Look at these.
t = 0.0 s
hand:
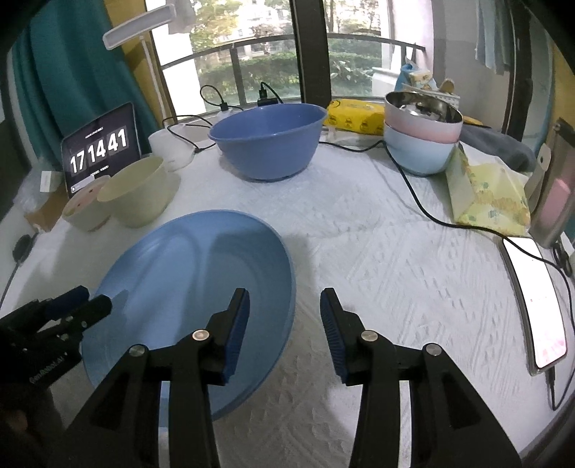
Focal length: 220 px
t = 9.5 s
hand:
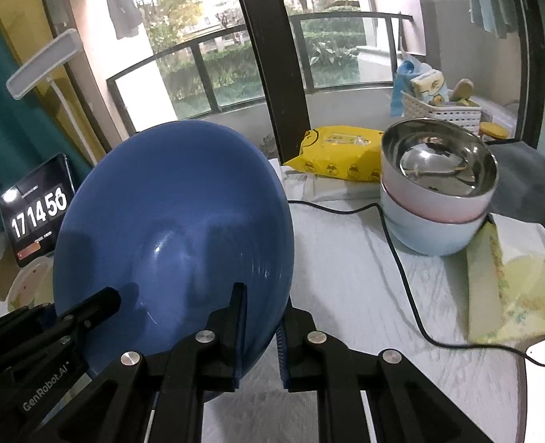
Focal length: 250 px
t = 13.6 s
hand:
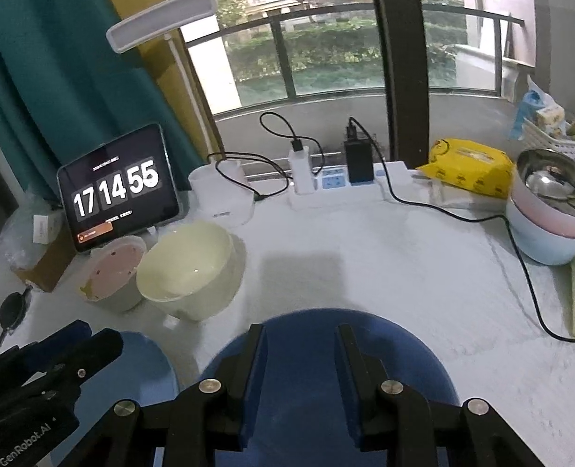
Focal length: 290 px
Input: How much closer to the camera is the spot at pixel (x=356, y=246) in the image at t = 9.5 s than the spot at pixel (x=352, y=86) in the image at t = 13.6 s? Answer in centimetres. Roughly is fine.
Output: 147 cm
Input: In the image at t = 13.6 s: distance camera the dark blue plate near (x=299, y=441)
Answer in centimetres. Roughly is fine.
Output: 18 cm
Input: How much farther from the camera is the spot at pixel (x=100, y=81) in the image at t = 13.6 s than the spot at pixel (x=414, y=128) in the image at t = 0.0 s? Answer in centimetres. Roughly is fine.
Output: 18 cm
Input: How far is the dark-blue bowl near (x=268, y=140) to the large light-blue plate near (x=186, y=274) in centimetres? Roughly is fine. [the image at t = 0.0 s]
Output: 16 cm
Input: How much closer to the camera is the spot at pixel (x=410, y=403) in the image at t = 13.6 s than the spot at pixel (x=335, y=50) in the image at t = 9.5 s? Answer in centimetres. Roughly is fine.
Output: 151 cm
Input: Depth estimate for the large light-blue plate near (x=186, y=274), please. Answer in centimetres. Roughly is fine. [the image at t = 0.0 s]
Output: 19 cm
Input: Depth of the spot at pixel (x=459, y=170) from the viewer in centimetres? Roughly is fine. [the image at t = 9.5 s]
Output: 18 cm
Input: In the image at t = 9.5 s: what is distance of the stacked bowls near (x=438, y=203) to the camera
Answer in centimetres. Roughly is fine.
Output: 15 cm
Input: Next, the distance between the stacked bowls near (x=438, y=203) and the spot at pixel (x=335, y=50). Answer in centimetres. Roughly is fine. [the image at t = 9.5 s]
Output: 200 cm
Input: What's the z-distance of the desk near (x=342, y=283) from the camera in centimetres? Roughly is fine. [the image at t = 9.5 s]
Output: 22 cm
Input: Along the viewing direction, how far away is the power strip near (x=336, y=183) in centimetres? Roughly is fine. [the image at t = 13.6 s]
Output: 42 cm
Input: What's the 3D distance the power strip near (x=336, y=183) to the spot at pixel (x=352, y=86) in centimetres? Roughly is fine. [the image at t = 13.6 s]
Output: 164 cm
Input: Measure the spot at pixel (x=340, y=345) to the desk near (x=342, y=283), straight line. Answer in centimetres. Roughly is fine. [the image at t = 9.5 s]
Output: 16 cm
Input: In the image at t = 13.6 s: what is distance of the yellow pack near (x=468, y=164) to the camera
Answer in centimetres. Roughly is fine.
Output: 33 cm
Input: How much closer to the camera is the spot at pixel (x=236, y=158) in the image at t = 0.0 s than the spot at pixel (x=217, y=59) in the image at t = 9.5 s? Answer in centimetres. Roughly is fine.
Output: 124 cm
